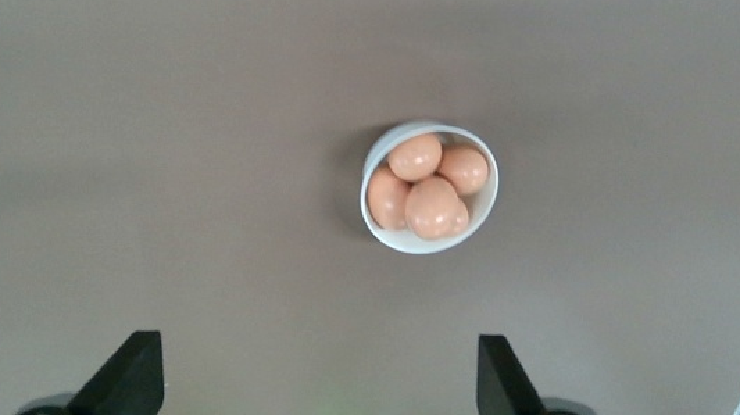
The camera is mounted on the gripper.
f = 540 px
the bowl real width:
11 centimeters
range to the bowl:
46 centimeters
